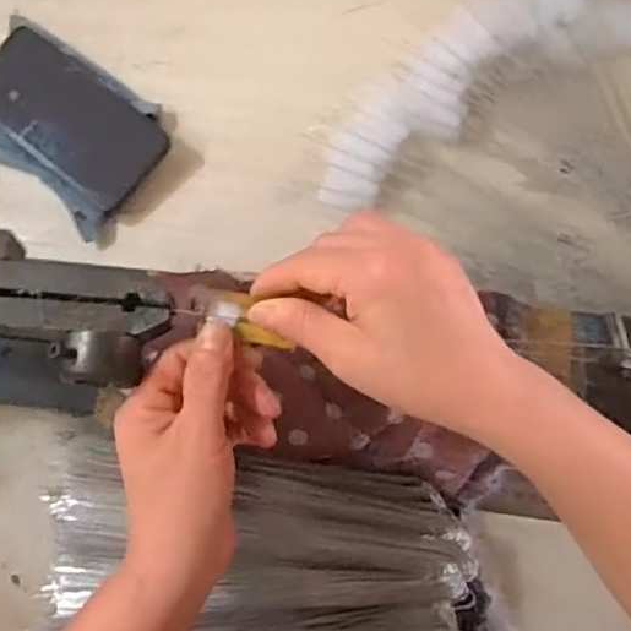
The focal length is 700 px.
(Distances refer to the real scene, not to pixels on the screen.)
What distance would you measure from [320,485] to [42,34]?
1.317 ft

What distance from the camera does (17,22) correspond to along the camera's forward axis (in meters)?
0.530

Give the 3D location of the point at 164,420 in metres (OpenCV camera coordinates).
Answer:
(-0.075, 0.050, 0.331)

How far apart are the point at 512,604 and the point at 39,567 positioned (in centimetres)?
31.1

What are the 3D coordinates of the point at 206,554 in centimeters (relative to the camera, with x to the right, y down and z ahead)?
(-5.2, 10.8, 31.6)

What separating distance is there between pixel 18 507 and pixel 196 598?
206 millimetres

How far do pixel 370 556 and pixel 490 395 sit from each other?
0.192 m

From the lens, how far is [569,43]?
0.574m

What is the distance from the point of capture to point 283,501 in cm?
45.3

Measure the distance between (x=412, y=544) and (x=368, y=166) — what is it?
0.264 m

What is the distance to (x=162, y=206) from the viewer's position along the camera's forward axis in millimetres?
523

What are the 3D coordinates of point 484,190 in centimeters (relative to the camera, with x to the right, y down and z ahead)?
(12.6, -9.7, 55.5)

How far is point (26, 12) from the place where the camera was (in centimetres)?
55.2

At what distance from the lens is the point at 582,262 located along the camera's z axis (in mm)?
547

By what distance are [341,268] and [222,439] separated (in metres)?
0.098

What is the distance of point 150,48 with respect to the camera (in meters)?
0.557

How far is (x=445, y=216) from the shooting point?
548 millimetres

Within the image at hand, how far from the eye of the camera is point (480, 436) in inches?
12.01
